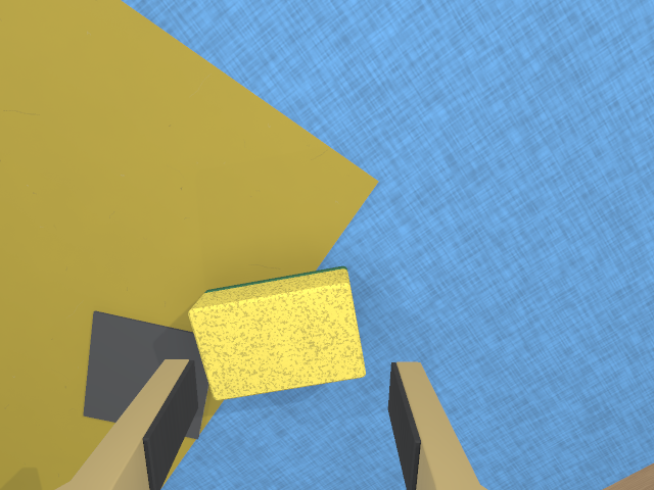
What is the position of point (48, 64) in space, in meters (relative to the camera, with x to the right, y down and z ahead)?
(-0.182, -0.118, 0.253)

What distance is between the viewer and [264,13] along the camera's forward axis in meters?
0.246

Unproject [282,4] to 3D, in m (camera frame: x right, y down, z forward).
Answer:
(-0.028, -0.153, 0.245)

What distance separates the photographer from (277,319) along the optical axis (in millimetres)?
254

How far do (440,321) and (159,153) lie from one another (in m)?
0.239

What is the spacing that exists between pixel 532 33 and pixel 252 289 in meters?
0.250

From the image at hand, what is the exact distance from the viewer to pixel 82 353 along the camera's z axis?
305 millimetres

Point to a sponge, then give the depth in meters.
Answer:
(278, 334), 0.257 meters

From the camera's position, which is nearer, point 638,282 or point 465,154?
point 465,154

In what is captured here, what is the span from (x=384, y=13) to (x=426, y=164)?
0.328 ft

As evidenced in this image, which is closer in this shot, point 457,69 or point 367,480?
point 457,69

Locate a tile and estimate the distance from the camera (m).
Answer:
(133, 363), 0.305 m

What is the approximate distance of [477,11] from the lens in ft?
0.804

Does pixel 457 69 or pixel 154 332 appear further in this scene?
pixel 154 332

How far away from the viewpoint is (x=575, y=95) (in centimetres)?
25.7

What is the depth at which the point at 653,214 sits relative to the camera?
0.909 feet

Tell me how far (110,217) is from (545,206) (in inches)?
12.27

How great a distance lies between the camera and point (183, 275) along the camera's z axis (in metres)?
0.288

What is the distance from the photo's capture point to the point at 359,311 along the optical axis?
0.973 feet
